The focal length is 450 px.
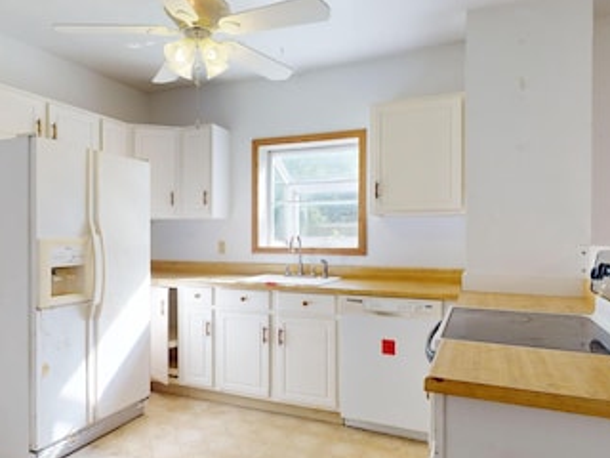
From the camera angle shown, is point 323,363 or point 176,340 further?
point 176,340

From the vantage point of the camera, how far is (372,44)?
3197 millimetres

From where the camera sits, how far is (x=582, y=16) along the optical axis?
255cm

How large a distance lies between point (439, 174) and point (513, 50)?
0.79 meters

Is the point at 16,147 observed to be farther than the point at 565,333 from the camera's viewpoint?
Yes

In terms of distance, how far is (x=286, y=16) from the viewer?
193 cm

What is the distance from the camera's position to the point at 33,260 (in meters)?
2.20

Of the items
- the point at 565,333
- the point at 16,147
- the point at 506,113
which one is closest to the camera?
the point at 565,333

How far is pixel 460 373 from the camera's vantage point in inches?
45.6

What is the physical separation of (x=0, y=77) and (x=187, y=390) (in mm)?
2493

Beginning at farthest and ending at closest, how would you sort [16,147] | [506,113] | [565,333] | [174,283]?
[174,283]
[506,113]
[16,147]
[565,333]

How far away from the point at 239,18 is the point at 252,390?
2289 millimetres

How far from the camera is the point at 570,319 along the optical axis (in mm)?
1928

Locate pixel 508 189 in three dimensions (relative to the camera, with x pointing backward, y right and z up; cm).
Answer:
(-267, 112, 22)

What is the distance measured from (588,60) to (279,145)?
2.12m

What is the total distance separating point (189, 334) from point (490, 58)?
8.63 ft

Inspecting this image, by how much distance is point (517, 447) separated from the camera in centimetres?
108

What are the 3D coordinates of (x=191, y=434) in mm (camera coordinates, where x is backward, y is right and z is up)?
(-2699, -707, -1251)

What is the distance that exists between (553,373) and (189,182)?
311 cm

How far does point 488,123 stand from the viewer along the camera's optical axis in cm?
269

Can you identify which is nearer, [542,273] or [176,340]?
[542,273]

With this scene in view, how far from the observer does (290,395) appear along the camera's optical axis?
2.97 m

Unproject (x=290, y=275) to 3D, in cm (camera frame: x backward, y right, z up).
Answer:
(-362, -14, -38)
